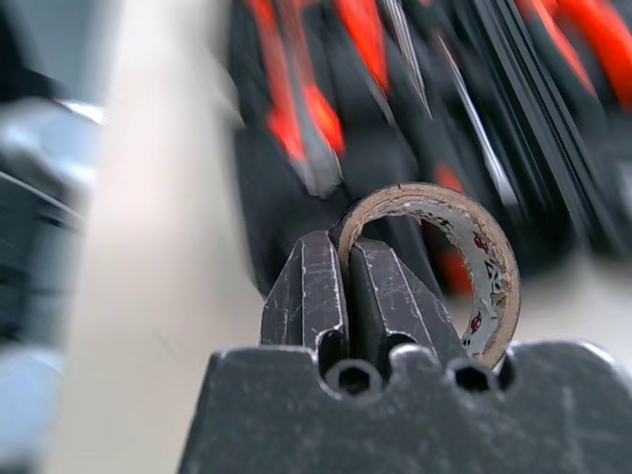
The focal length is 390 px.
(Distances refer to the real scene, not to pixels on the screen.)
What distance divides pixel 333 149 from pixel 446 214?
3.75 inches

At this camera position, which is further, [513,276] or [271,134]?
[271,134]

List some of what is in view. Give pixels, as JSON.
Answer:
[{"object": "small brown-cored tape roll", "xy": [464, 263]}]

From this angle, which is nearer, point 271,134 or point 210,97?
point 271,134

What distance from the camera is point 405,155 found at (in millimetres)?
181

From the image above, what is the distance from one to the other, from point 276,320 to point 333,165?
12.7 cm

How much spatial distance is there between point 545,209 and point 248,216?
133 mm

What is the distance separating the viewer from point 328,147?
0.19 meters

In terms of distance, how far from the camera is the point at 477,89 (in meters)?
0.20

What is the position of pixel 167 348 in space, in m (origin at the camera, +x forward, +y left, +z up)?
(0.174, 0.065, -0.051)

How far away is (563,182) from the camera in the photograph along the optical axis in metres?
0.17

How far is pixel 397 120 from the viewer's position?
7.66 inches

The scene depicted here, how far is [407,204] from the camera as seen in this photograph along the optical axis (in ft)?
0.33

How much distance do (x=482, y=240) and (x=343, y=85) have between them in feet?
0.44

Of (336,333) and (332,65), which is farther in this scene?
(332,65)

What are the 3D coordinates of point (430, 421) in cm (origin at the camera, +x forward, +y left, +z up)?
(4.3, -1.3, -2.1)

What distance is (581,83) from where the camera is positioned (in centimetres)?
19.1

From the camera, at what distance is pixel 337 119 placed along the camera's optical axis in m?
0.20
